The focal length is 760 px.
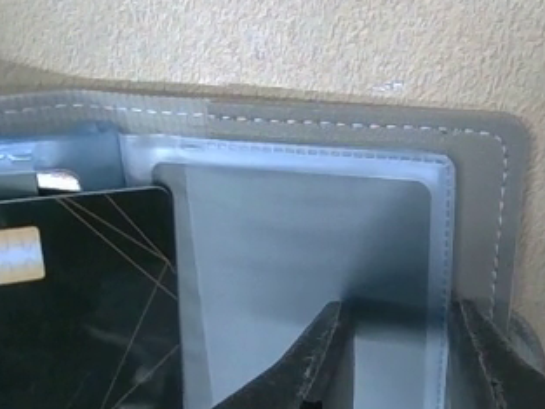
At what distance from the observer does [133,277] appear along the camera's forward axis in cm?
15.6

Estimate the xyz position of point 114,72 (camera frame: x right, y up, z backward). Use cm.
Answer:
(-2.9, 2.4, -14.9)

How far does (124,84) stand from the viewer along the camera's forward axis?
150 mm

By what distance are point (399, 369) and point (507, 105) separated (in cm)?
6.0

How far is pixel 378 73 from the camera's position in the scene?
0.134m

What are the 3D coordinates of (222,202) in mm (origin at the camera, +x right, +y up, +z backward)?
(-9, 0, -150)

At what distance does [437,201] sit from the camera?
0.138 meters

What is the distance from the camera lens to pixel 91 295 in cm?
15.5

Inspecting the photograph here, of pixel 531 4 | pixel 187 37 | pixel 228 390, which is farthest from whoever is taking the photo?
pixel 228 390

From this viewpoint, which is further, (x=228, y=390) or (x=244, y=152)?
(x=228, y=390)

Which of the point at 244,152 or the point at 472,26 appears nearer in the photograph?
the point at 472,26

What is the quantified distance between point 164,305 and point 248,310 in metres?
0.017

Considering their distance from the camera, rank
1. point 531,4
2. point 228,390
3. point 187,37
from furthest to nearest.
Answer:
point 228,390
point 187,37
point 531,4

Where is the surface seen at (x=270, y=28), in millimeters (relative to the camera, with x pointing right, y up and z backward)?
(0, 31, -136)

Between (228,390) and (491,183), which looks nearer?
(491,183)

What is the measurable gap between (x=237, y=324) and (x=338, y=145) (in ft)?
0.151

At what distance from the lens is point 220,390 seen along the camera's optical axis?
0.170 meters

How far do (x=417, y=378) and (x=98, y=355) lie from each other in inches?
2.55

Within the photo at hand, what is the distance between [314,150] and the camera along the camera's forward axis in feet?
0.465

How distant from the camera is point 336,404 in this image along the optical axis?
11.0 centimetres

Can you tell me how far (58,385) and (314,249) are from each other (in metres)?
0.058

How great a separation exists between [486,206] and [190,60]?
0.061 meters

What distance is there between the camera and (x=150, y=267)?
0.512 feet
